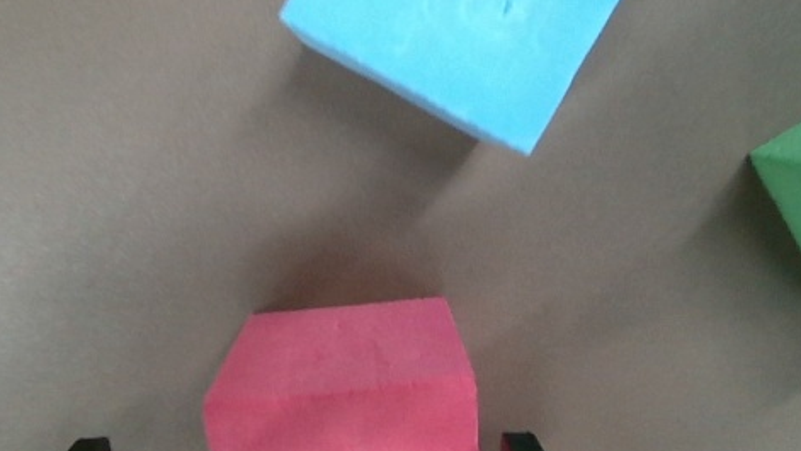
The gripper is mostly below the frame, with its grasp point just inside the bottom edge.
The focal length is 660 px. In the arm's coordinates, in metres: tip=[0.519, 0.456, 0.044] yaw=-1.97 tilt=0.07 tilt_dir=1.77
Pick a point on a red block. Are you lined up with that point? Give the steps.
Red block: pixel (340, 416)
Where the gripper would land: (307, 446)
Gap right in the image ≈ 0.010 m
Gap up in the image ≈ 0.016 m
Image right, in the arm's axes = (cos(yaw), sin(yaw)) = (cos(-1.97), sin(-1.97)) = (-0.389, -0.921)
Image up, in the arm's axes = (-sin(yaw), cos(yaw)) = (0.921, -0.389)
Move = gap right × image right + gap up × image up = 0.010 × (-0.389, -0.921) + 0.016 × (0.921, -0.389) = (0.011, -0.015) m
New position = tip + move = (0.519, 0.456) + (0.011, -0.015) = (0.530, 0.441) m
Length of the move = √(0.011² + (-0.015)²) = 0.019 m
Lined up (within 0.02 m)? 0.019 < 0.02, so yes
